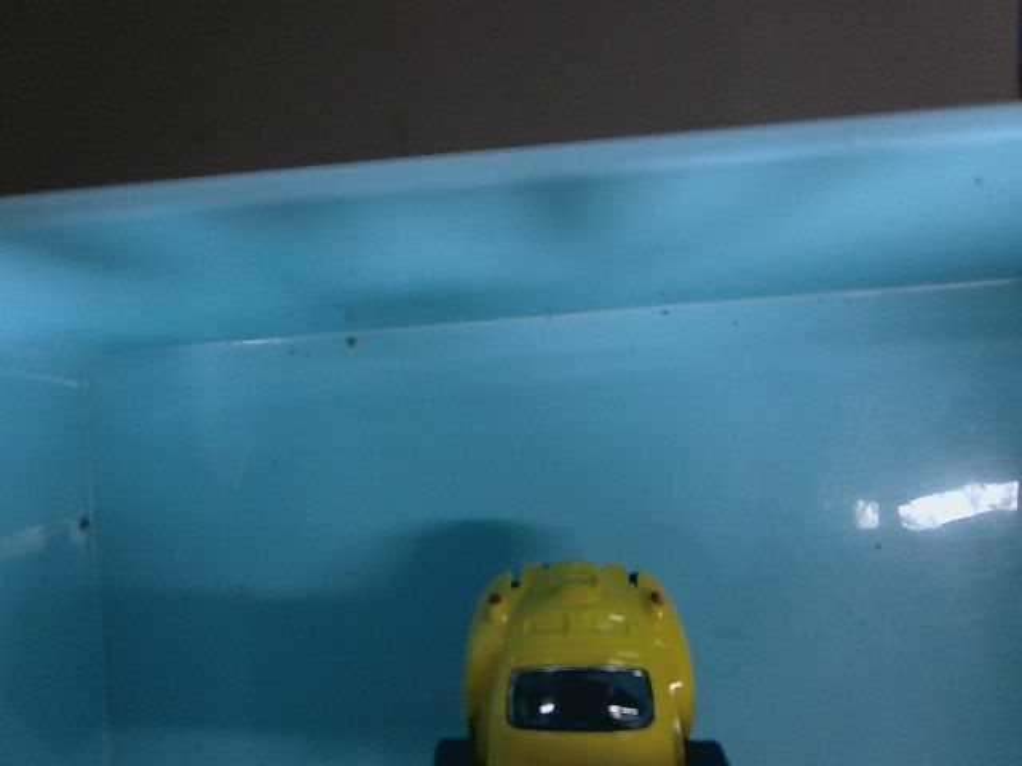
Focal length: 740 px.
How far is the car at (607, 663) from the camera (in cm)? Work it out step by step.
True size ≈ 4.1 cm
Edges: (467, 663), (690, 663)
Apparent size = 690 − 467 = 223 px
Depth = focal length × true size ÷ apparent size = 740 × 4.1 ÷ 223 = 13.6 cm
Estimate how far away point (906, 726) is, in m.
0.189
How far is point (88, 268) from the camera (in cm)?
12.5
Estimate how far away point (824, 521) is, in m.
0.192
